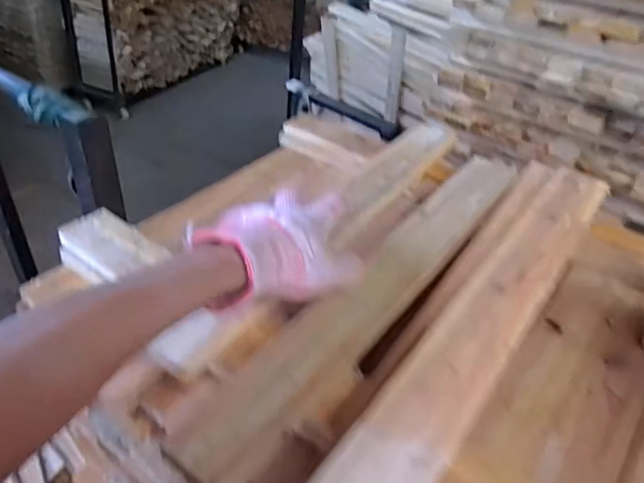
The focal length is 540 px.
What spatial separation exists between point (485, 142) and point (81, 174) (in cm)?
63.7

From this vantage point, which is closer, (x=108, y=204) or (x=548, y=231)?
(x=548, y=231)

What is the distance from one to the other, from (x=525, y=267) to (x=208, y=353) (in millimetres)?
274

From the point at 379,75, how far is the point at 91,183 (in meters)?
1.039

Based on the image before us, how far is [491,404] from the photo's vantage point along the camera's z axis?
431 mm

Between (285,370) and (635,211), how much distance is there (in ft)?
2.165

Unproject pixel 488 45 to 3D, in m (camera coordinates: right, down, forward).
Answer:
(0.244, -0.291, 0.834)

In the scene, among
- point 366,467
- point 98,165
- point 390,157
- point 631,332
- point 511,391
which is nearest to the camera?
point 366,467

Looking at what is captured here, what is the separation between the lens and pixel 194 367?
1.301ft

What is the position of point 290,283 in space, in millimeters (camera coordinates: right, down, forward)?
(-24, 30, 384)

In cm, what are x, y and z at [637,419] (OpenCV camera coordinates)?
(24.2, 13.7, 44.3)

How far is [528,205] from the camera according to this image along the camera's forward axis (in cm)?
56.9

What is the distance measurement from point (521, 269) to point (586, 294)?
129 millimetres

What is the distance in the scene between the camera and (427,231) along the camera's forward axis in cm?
53.1

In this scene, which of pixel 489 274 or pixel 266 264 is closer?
pixel 266 264

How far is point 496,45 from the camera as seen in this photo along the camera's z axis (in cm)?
82.7

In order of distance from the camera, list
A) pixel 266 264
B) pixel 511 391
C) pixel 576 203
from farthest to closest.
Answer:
pixel 576 203 → pixel 511 391 → pixel 266 264

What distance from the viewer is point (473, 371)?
38.4 centimetres

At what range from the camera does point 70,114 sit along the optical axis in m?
0.709

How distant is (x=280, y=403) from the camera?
1.191ft

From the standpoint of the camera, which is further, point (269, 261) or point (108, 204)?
point (108, 204)

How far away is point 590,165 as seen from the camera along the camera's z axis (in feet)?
2.730

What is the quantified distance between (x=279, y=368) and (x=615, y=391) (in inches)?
11.03
